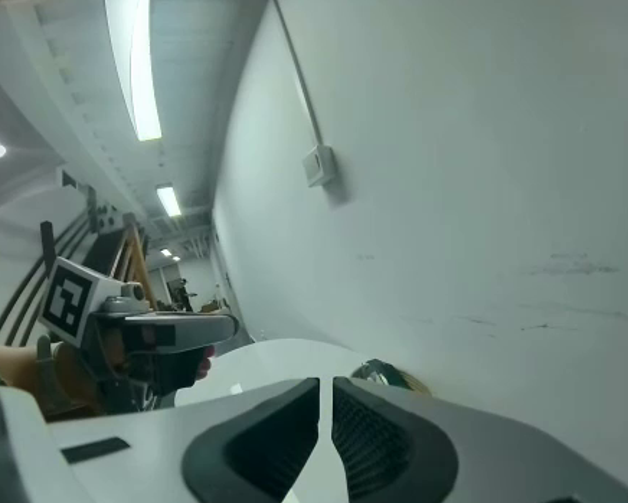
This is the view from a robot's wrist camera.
Of point column 208, row 97 and point column 457, row 141, the lower depth value goes to point column 457, row 141.
Measured from the camera, the closer of point column 278, row 330 and point column 225, row 163 is point column 278, row 330.
The estimated depth of point column 343, row 310 from the camera is 0.68m.
